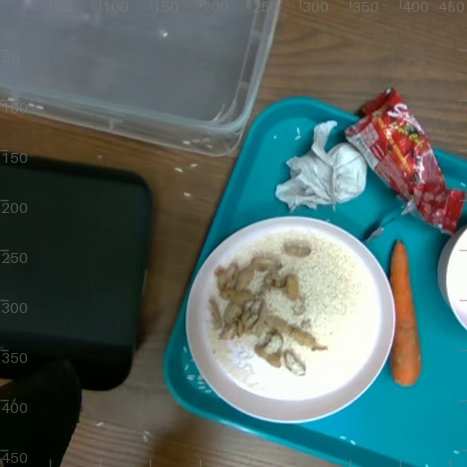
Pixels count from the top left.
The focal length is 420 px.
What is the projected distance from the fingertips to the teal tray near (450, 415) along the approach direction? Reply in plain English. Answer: 0.219 m forward.
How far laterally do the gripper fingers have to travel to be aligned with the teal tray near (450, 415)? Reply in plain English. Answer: 0.165 m right, approximately.
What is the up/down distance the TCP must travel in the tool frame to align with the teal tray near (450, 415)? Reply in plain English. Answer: Shift 0.266 m down to line up.
